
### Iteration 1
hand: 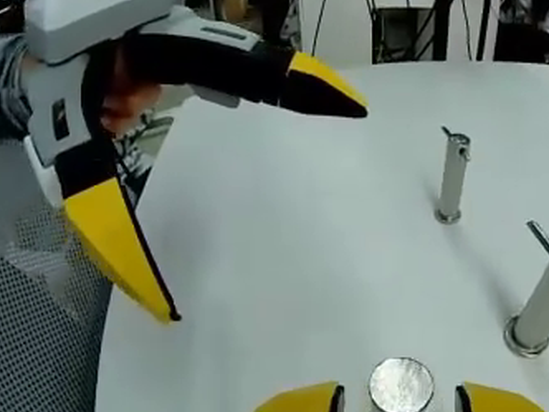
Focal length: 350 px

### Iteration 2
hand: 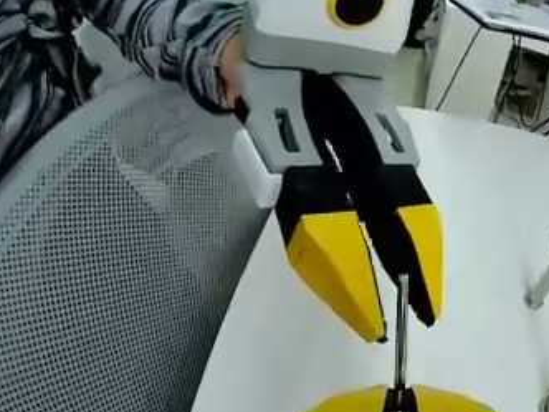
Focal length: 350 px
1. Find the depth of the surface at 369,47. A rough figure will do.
approximately 155 mm
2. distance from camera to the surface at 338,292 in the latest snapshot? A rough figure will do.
approximately 114 mm
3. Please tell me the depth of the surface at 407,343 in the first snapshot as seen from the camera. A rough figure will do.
approximately 159 mm
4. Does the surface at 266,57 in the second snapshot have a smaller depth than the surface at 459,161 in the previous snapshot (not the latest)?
yes
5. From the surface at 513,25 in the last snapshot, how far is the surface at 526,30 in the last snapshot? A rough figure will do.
approximately 23 mm
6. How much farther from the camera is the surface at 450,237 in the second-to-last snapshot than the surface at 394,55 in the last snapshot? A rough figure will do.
43 mm
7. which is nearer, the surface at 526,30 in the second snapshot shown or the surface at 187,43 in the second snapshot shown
the surface at 187,43 in the second snapshot shown
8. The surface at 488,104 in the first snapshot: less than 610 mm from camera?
yes
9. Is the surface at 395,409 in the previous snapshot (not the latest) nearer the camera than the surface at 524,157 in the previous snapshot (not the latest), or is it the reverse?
the surface at 395,409 in the previous snapshot (not the latest)
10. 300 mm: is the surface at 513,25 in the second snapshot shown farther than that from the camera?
yes
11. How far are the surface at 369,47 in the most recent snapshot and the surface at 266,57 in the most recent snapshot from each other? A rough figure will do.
approximately 50 mm
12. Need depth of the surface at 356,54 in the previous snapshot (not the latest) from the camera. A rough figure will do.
approximately 1777 mm
